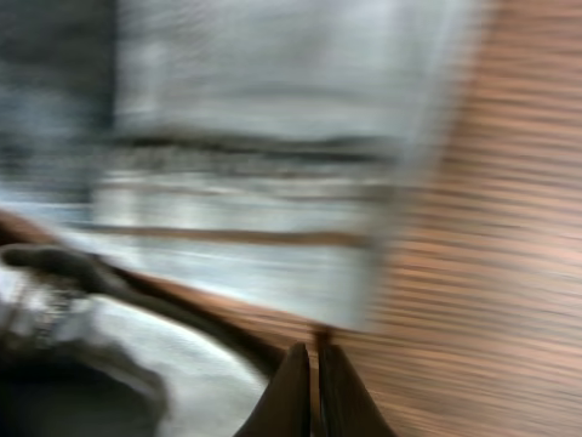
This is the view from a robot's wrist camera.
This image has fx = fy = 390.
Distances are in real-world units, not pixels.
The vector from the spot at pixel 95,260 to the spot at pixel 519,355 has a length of 104 millimetres.
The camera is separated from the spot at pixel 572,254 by 68 millimetres.
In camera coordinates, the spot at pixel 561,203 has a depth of 63 millimetres.
